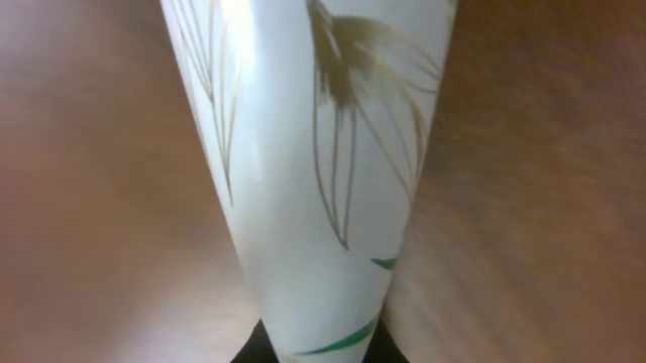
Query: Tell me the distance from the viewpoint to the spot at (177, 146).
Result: Approximately 12.2 centimeters.
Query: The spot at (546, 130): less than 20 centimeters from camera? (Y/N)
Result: Y
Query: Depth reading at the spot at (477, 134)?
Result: Looks like 11.2 centimeters.
